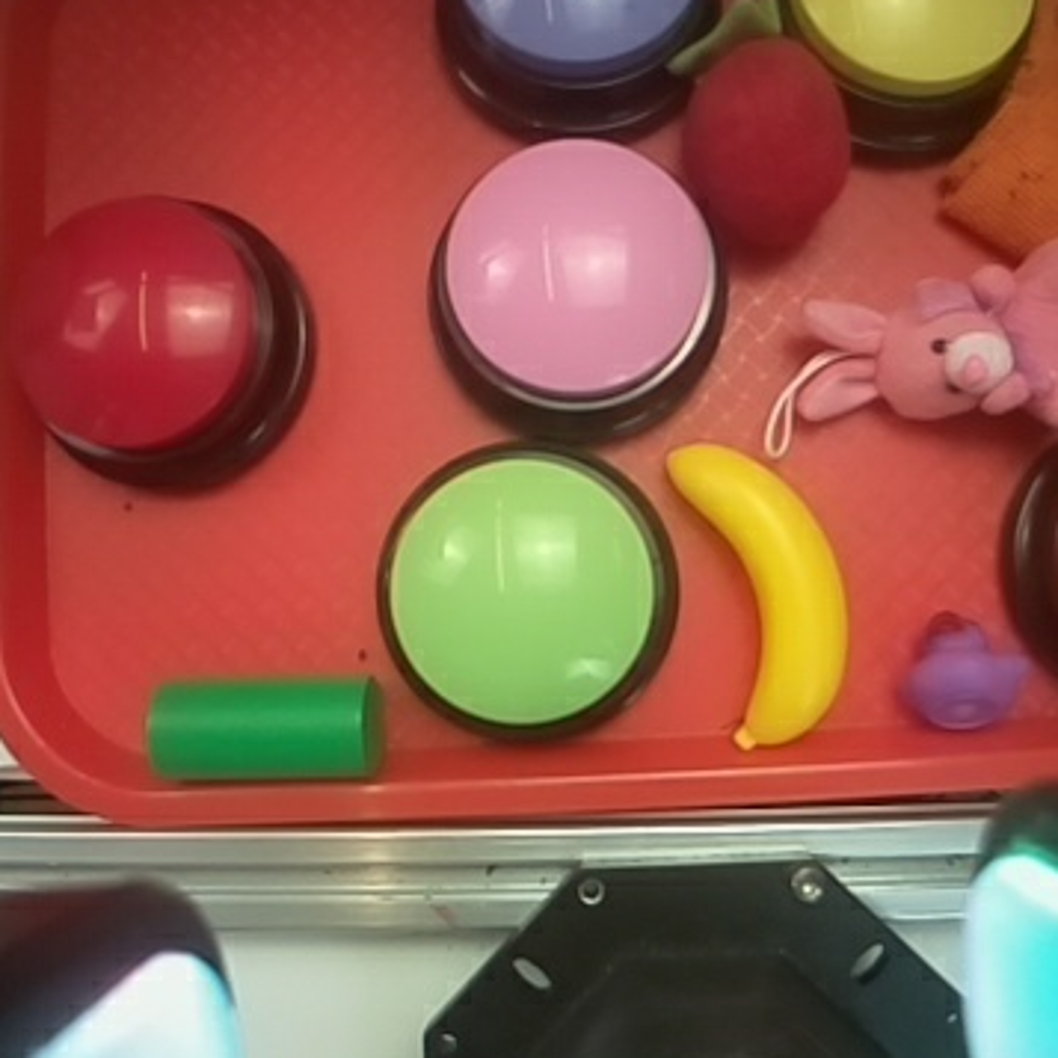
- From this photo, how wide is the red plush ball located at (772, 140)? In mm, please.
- 47 millimeters
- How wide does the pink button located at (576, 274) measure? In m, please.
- 0.080 meters
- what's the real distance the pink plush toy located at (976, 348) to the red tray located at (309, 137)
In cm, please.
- 21.2 centimeters
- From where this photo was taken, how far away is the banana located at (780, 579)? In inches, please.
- 10.9 inches
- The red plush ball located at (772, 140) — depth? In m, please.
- 0.264 meters
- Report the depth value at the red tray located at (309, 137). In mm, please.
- 302 millimeters
